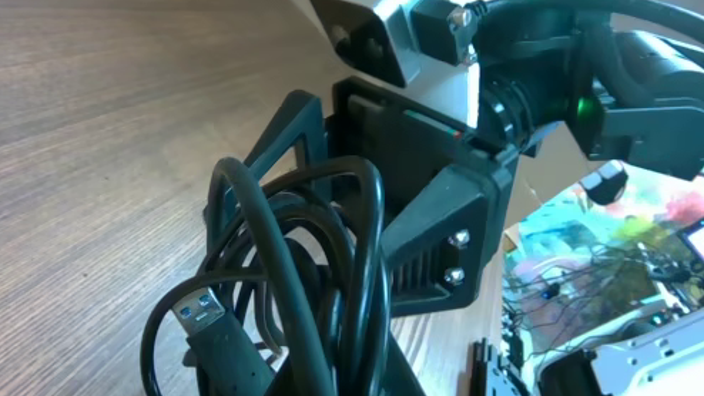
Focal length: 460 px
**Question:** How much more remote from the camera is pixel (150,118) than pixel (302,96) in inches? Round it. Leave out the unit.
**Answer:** 9

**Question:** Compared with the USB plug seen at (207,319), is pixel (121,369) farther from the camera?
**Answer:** yes

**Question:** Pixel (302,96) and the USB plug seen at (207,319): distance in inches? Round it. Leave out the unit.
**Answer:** 5

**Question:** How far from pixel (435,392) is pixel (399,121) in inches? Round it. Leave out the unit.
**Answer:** 16

